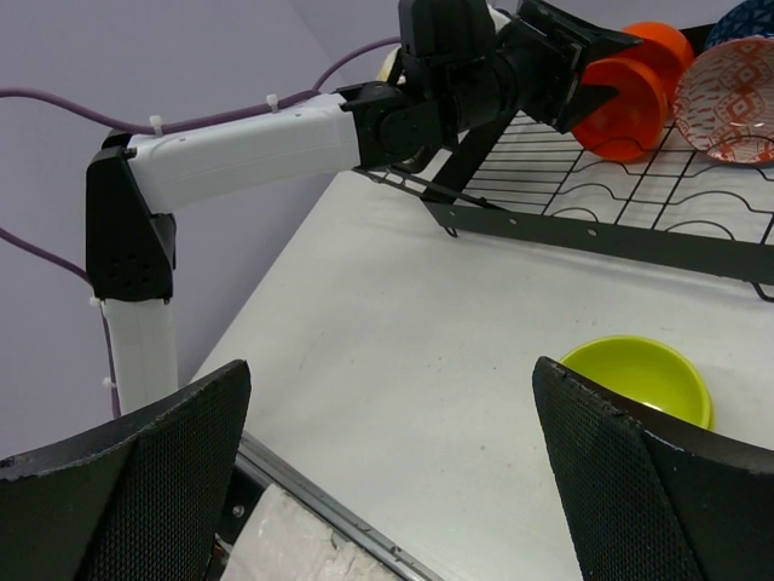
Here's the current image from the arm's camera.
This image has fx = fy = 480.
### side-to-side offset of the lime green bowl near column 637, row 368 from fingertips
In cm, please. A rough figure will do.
Right by 19cm

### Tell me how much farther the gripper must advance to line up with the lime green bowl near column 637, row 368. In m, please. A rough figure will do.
0.11m

